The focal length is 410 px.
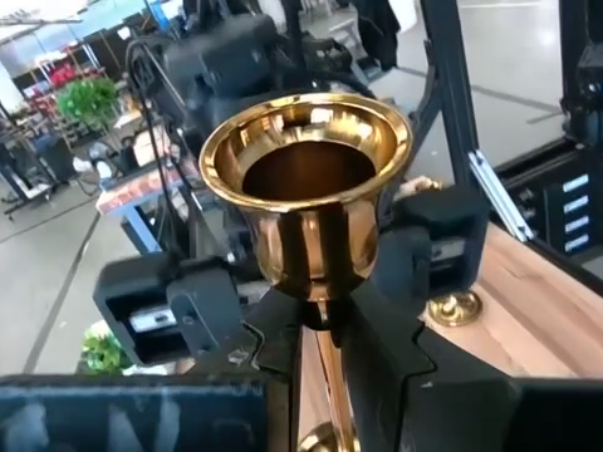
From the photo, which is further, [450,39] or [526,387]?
[450,39]

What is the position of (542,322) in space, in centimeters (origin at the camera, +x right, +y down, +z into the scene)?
(28.6, 11.5, 49.3)

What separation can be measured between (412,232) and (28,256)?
4691 mm

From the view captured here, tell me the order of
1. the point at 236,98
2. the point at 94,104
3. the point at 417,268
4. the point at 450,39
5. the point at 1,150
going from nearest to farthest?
the point at 417,268, the point at 236,98, the point at 450,39, the point at 94,104, the point at 1,150

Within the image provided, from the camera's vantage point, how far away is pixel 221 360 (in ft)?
0.20

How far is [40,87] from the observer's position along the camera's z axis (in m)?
4.56

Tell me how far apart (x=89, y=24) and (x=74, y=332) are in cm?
365.2

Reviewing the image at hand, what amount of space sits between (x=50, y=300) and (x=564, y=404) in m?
3.52

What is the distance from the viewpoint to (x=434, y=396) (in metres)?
0.05

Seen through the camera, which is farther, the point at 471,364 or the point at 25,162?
the point at 25,162

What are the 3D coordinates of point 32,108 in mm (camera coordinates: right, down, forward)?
(-3177, -1384, 4622)

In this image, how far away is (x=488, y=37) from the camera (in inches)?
169.41

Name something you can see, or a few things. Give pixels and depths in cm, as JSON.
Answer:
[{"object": "cup", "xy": [305, 150], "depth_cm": 9.8}]

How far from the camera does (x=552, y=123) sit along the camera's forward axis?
2.57m

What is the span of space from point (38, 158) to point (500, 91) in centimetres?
502.7

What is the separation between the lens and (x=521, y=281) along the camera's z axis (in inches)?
21.76

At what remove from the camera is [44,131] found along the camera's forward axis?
472.8cm

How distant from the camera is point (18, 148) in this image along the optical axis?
4.74 m
